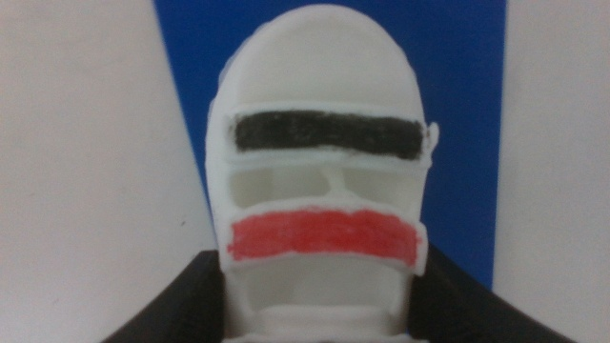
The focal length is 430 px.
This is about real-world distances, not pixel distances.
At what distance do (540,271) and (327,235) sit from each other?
14.0cm

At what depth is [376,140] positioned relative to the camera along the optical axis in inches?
3.70

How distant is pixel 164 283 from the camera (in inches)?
6.84

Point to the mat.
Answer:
[457, 95]

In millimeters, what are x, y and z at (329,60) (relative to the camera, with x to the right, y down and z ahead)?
(6, -25, 98)

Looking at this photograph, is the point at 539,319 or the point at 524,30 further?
the point at 539,319

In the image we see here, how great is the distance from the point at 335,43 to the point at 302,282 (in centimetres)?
5.4

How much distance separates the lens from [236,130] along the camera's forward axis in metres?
0.092

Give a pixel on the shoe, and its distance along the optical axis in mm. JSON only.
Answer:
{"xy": [324, 191], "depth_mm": 94}

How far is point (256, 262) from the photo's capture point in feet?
0.300

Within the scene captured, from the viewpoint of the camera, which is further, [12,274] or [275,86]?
[12,274]

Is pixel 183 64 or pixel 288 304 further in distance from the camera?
pixel 183 64

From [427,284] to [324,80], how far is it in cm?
5.3

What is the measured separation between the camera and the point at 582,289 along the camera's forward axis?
0.643 feet

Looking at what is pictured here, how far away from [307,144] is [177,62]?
0.071 meters

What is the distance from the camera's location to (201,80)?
0.144 metres

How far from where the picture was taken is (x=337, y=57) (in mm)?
98

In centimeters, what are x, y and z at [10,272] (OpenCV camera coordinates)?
(-11.2, 3.9, 16.5)

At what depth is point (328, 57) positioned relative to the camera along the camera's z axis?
98 mm
